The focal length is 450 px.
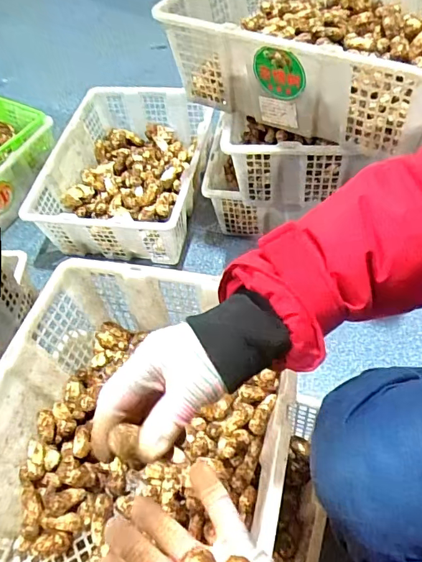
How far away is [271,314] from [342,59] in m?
0.416

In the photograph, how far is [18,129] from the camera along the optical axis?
1.138 metres

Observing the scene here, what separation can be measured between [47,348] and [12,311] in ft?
0.628

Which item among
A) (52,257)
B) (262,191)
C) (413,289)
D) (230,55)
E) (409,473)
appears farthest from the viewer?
(52,257)

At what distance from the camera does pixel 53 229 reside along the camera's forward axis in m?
0.976

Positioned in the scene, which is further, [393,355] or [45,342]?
[393,355]

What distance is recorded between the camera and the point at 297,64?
24.87 inches

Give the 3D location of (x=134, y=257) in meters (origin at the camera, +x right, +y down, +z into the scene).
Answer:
(-0.178, -0.056, 1.035)

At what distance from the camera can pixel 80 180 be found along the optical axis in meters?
1.090

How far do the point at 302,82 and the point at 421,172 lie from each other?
390 millimetres

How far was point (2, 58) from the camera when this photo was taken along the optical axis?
1.524m

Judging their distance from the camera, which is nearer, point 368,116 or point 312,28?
point 368,116

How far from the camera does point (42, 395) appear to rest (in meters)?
0.615

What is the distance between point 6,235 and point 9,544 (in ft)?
2.407

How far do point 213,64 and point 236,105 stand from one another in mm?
88

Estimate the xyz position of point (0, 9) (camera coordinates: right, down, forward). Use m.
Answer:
(-0.689, -0.894, 1.464)

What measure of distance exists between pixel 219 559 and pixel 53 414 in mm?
388

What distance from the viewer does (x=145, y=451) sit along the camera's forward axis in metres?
0.302

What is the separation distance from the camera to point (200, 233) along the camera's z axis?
1.051m

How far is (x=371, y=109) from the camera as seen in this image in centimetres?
62.7

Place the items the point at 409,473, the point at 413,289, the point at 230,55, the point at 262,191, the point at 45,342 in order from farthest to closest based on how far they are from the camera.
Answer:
the point at 262,191 → the point at 230,55 → the point at 45,342 → the point at 413,289 → the point at 409,473

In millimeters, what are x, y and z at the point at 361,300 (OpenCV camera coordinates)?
(113, 15, 334)

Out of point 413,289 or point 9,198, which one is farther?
point 9,198
